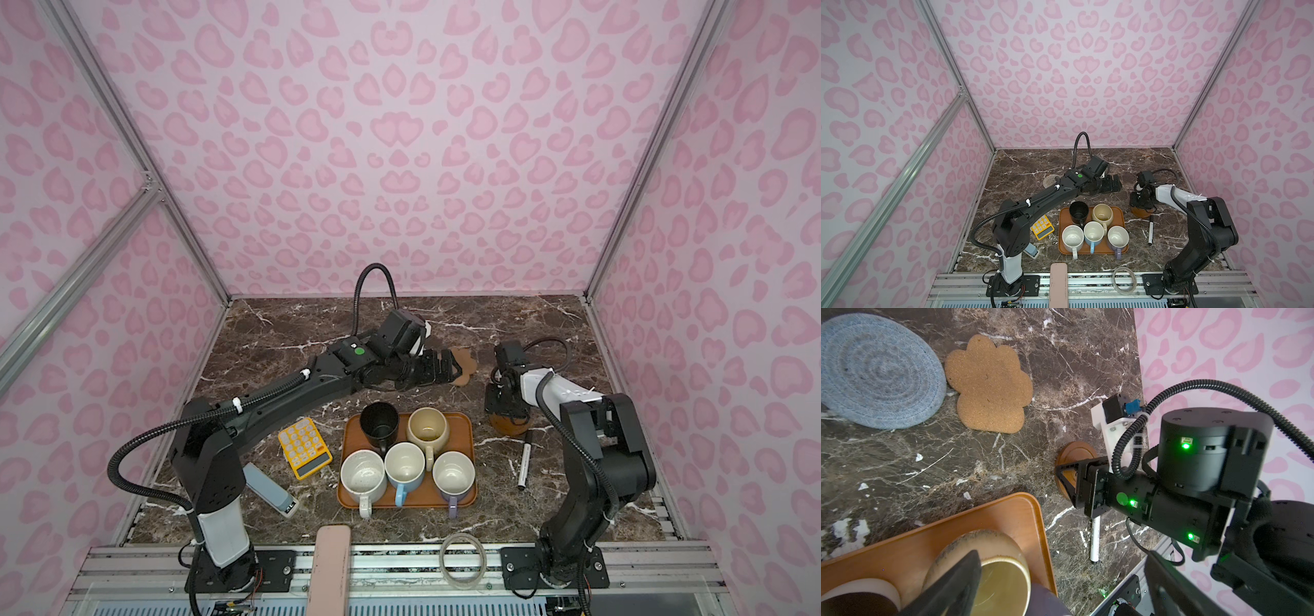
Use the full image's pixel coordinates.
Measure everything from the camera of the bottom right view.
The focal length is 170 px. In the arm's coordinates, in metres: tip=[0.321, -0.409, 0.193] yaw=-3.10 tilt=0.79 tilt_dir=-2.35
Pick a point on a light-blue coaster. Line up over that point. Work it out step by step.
Light-blue coaster: at (877, 372)
Spot straight below the gripper: (984, 507)
Error right in the image ≈ -0.104 m
Error up in the image ≈ 0.141 m
Image right, in the arm's axes = (cos(yaw), sin(yaw)) = (cos(-3.10), sin(-3.10)) = (-0.999, -0.042)
Image up, in the arm's axes = (-sin(yaw), cos(yaw)) = (0.042, -0.999)
Move = error right × image right + error up × image up = -0.104 × (-0.999, -0.042) + 0.141 × (0.042, -0.999) = (0.110, -0.136) m
Goal = tip + move = (0.321, -0.409) + (0.110, -0.136) = (0.431, -0.545) m
Distance to move = √(0.110² + (-0.136)²) = 0.175 m
Lined up before the move (within 0.02 m)? 0.175 ≥ 0.02, so no
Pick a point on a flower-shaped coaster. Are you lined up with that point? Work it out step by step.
Flower-shaped coaster: at (989, 385)
Spot straight below the gripper: (984, 507)
Error right in the image ≈ 0.006 m
Error up in the image ≈ 0.157 m
Image right, in the arm's axes = (cos(yaw), sin(yaw)) = (cos(-3.10), sin(-3.10)) = (-0.999, -0.042)
Image up, in the arm's axes = (-sin(yaw), cos(yaw)) = (0.042, -0.999)
Move = error right × image right + error up × image up = 0.006 × (-0.999, -0.042) + 0.157 × (0.042, -0.999) = (0.001, -0.157) m
Goal = tip + move = (0.321, -0.409) + (0.001, -0.157) = (0.322, -0.566) m
Distance to move = √(0.001² + (-0.157)²) = 0.157 m
Lined up (within 0.02 m)? 0.157 ≥ 0.02, so no
